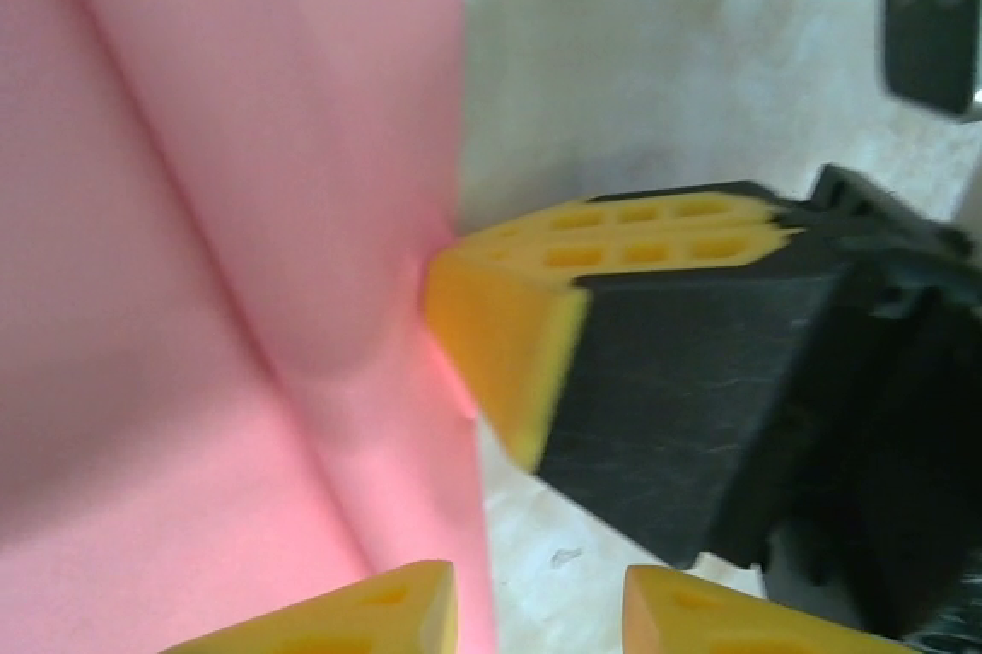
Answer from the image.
Operator: Does the salmon-pink sheet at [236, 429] sit on the left-hand side of the gripper in this picture? Reply YES or NO.
Robot: YES
Operator: In the wrist cam view, is the salmon-pink sheet up or down from where the gripper points, and by how much (millimeters)? Digits only. Positive means down.
Robot: -12
Operator: how far forward along the approach axis is the salmon-pink sheet relative to the finger tips
Measure in millimeters. Digits only.
Robot: 23
